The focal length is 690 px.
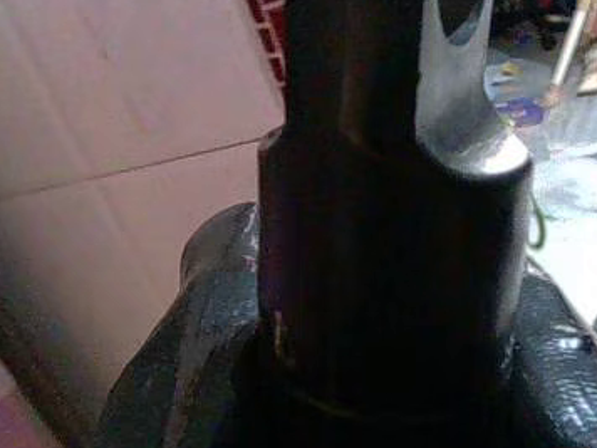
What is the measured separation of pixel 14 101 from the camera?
1.803ft

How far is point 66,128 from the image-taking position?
551mm

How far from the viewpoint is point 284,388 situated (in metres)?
0.062

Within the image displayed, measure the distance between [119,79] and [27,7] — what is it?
8.3cm

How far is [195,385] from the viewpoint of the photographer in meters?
0.059

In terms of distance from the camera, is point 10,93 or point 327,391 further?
point 10,93

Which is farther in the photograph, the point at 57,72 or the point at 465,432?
the point at 57,72

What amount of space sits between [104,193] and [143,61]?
0.444 ft

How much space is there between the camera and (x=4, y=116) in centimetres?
56.2

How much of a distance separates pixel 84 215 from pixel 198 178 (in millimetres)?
130

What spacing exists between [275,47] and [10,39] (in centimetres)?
21.6

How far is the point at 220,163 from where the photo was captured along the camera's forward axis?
0.518 meters

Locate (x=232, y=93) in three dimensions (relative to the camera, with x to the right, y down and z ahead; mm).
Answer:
(-47, -93, 481)

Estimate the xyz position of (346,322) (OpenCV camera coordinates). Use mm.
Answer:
(4, 8, 56)

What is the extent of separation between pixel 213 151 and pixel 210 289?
45.3cm

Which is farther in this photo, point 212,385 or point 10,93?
point 10,93

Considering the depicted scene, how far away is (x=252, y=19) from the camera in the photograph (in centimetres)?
44.3

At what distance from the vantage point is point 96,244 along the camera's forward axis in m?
0.614

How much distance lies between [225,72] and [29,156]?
211 millimetres

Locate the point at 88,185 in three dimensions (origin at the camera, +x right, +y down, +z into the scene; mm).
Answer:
(-178, -33, 578)

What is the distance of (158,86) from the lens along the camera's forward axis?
0.500 m
